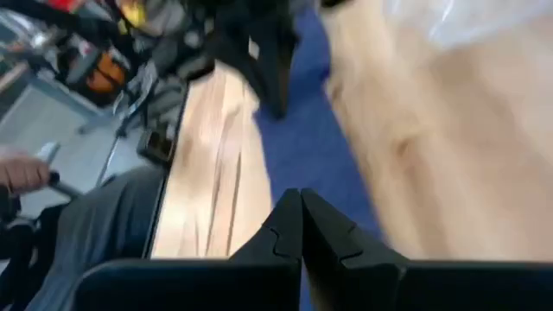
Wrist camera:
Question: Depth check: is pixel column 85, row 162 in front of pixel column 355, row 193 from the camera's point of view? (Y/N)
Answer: N

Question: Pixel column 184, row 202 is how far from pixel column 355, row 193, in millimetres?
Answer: Looks like 238 mm.

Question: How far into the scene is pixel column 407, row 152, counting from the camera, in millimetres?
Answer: Approximately 253 mm.

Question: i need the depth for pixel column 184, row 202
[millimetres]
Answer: Looks like 386 mm.

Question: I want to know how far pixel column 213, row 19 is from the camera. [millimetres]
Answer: 214 mm from the camera.

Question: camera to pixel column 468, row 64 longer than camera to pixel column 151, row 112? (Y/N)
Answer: N

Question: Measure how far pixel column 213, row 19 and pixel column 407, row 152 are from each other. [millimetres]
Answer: It comes to 200 mm.

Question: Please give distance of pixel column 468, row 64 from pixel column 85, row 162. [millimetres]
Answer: The distance is about 2923 mm.

